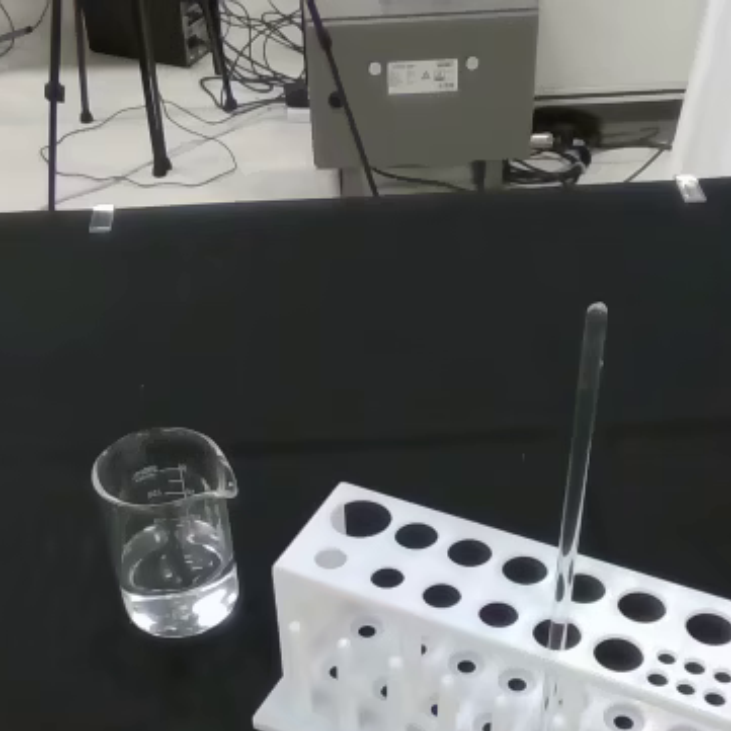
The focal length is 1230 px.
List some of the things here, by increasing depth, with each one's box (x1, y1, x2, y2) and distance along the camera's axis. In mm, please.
glass beaker: [93, 427, 239, 638]; 691 mm
black tripod: [45, 0, 237, 211]; 2089 mm
gray metal box: [306, 0, 539, 168]; 2462 mm

